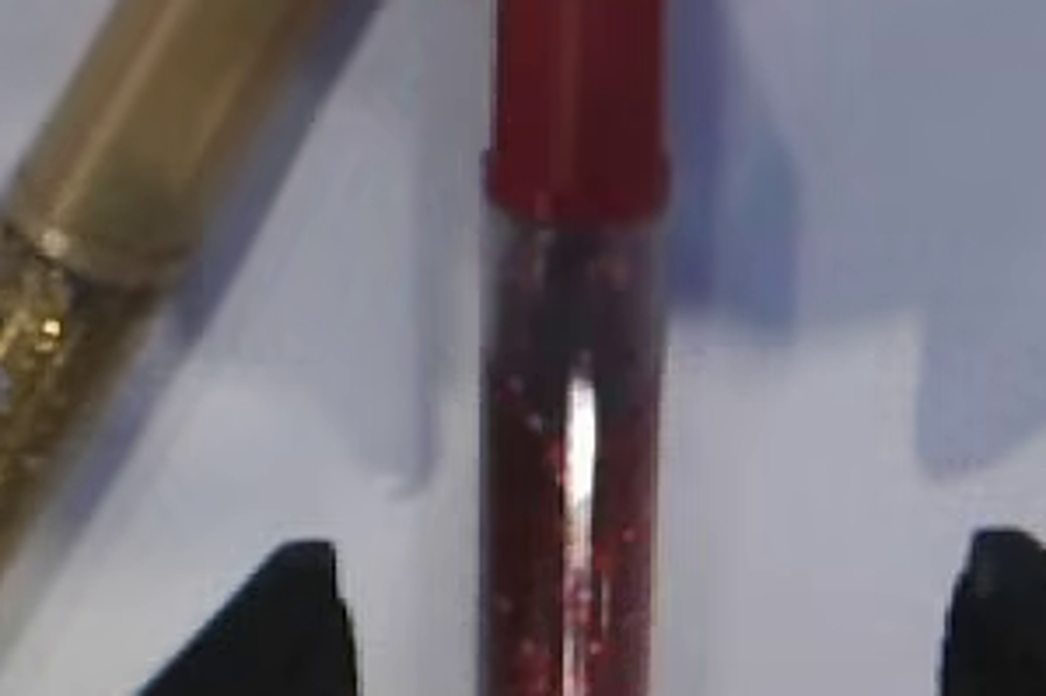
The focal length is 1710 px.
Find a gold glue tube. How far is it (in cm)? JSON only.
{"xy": [103, 211], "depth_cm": 12.3}
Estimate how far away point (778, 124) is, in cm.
13.3
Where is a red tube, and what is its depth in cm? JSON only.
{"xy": [575, 159], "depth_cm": 12.0}
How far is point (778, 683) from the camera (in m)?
0.151
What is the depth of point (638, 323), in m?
0.127
